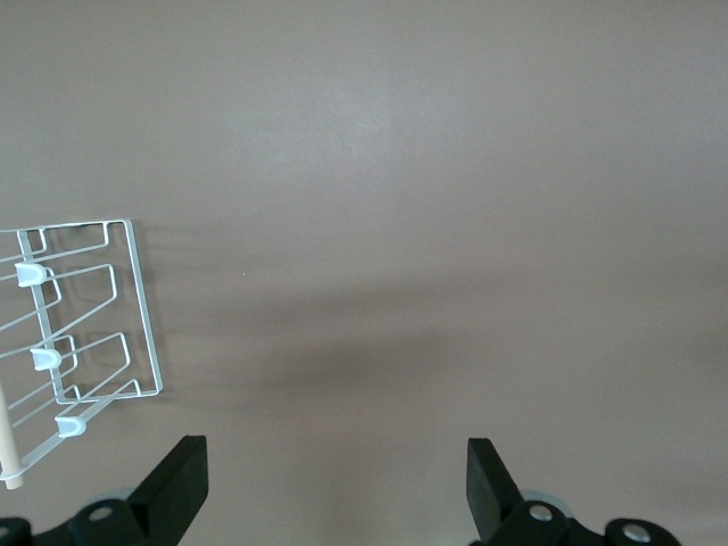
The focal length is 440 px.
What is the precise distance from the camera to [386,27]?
19.61 inches

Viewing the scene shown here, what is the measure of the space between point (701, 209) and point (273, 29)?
0.560m

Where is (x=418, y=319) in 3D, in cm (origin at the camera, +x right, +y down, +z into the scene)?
(6.4, 5.2, 56.3)

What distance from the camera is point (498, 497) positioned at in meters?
0.114

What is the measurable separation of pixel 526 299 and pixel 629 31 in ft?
1.092

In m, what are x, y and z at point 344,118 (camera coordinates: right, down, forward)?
(-0.028, -0.186, 0.516)

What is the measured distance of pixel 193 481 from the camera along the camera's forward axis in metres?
0.139

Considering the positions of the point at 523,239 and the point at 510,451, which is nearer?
the point at 523,239

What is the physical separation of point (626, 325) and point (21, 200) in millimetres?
771

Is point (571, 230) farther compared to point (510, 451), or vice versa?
point (510, 451)

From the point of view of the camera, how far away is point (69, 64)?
49.8 cm

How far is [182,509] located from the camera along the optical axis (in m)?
0.130

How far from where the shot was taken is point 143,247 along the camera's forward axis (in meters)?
0.538

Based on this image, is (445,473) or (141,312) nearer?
(141,312)

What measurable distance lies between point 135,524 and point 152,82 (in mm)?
528

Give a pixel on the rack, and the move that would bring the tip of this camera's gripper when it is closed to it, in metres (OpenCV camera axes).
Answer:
[43,360], offset (-0.282, 0.012, 0.230)

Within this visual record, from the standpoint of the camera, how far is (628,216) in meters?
0.544

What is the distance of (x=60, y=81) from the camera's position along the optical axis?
0.501 meters
